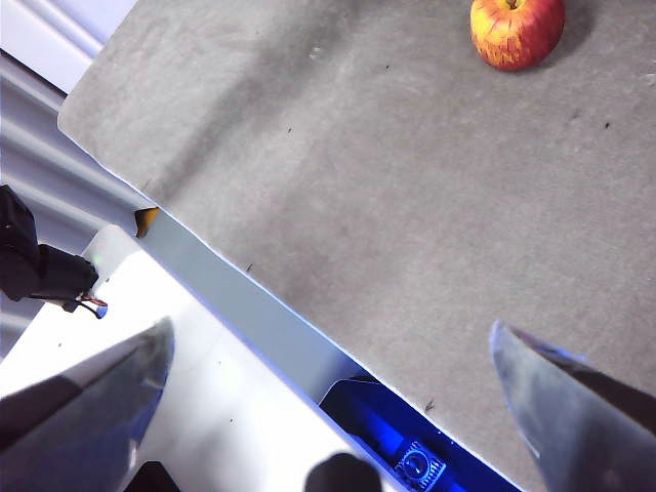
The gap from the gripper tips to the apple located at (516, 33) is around 31.9 cm.
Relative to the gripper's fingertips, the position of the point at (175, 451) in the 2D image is lower.
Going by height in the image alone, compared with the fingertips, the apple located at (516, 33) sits higher.
